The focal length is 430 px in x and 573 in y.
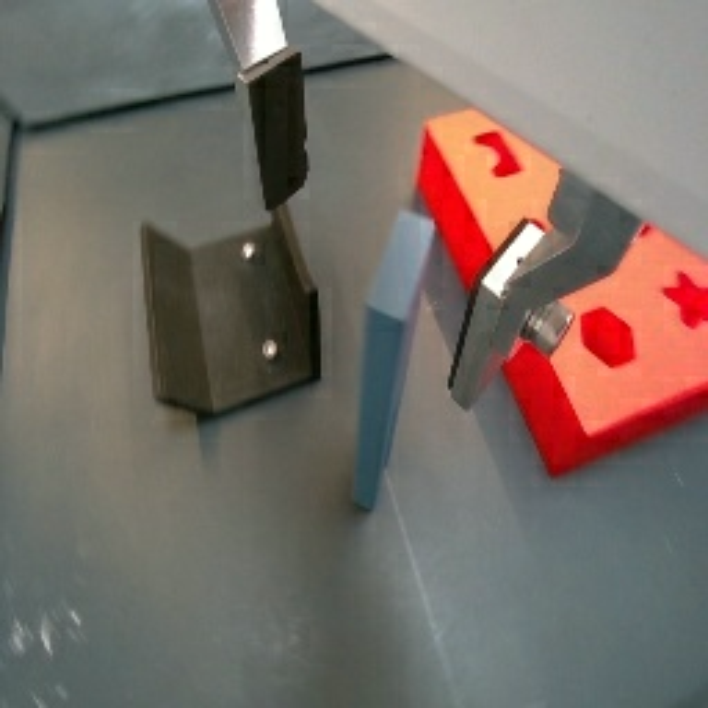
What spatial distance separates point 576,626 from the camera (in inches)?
9.77

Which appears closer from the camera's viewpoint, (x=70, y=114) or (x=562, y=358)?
(x=562, y=358)

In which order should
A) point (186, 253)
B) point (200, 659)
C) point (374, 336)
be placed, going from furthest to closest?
point (186, 253) > point (200, 659) > point (374, 336)

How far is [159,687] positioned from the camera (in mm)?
231

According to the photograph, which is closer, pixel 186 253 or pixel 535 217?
pixel 535 217

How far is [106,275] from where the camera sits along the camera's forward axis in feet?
1.147

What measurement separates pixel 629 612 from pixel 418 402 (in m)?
0.156

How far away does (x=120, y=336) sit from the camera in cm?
32.5

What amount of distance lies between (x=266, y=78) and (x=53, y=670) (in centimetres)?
25.5

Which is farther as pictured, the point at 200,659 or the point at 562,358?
the point at 562,358

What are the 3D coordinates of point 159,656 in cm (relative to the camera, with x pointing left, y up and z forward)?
(10.4, -12.6, 23.7)

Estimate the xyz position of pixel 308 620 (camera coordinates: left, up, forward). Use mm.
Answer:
(22, -115, 247)

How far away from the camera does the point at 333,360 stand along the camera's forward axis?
0.321 metres

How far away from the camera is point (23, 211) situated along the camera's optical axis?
0.377 meters

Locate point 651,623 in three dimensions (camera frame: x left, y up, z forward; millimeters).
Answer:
(-178, -118, 249)

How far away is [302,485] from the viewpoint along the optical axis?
0.281 meters

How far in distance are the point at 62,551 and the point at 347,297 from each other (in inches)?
9.05

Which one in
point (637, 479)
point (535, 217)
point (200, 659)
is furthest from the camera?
point (535, 217)

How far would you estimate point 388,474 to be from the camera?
0.285 meters

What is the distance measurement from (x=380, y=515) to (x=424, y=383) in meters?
0.082

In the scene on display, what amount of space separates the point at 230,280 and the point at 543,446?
9.69 inches

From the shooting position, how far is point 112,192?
0.390 metres

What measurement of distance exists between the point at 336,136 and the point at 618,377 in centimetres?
29.9
